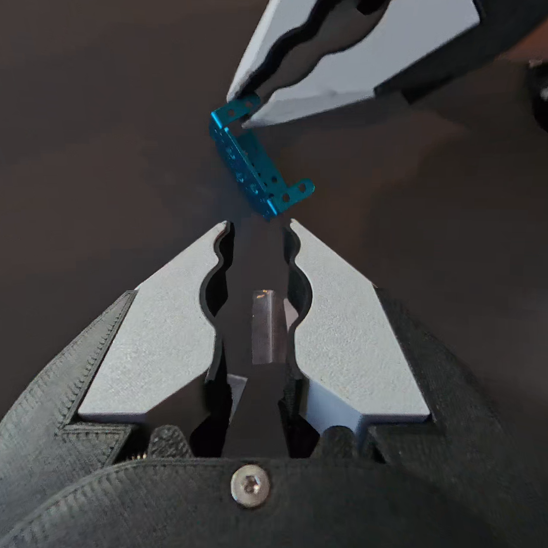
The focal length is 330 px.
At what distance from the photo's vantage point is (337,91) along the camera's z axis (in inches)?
5.44

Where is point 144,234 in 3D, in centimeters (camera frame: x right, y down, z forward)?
(-7.2, -2.2, 17.9)

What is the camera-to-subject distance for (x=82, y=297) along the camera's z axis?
17.0cm

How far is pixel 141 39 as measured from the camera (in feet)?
0.62

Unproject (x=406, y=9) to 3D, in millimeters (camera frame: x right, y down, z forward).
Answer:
(50, -100, 122)

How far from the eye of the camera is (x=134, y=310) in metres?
0.09

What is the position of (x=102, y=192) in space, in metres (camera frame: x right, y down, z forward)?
(-0.095, -0.046, 0.177)

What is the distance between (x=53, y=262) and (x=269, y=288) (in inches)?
4.55

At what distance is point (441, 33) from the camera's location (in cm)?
12.2

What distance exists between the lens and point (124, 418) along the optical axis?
6.4 centimetres

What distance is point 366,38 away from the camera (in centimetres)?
12.9

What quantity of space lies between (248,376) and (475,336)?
0.14 metres

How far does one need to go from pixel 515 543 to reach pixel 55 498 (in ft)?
0.22

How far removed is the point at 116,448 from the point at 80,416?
0.01 meters

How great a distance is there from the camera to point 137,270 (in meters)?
0.18

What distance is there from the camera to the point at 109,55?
0.18 meters

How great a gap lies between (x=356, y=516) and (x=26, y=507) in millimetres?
50
